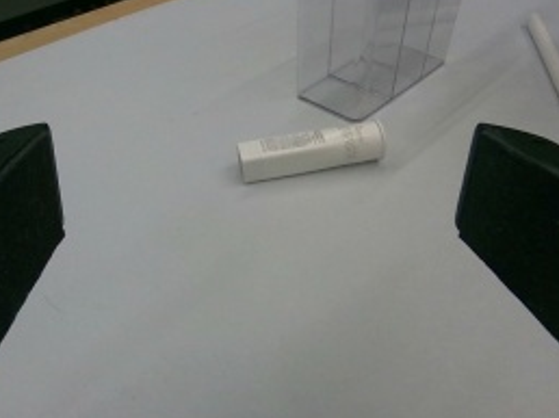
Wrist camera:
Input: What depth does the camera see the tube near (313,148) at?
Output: approximately 28 cm
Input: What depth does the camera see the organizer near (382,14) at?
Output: approximately 29 cm
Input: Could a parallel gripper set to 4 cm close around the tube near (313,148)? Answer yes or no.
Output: yes
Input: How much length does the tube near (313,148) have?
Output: approximately 9 cm
